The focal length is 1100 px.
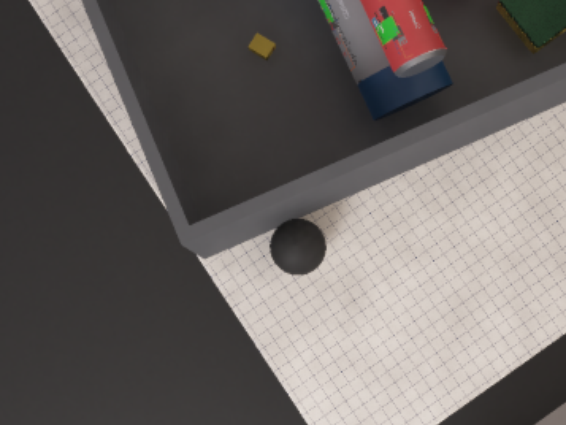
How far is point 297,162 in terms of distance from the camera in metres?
1.147

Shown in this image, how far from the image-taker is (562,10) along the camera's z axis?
1121mm

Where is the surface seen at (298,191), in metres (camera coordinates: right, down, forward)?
(0.014, -0.019, 0.975)

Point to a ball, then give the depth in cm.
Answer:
[298, 246], 108.3 cm

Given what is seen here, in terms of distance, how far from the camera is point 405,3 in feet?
3.281

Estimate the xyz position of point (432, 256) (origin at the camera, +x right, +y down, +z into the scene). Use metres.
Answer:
(0.153, 0.044, 1.132)

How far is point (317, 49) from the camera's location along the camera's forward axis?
1160 mm

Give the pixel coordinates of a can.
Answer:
(392,3)

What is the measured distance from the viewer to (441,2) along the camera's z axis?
1159 mm

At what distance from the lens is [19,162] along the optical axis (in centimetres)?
198.6

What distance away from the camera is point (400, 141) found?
3.200 feet

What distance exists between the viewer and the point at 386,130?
3.760 ft
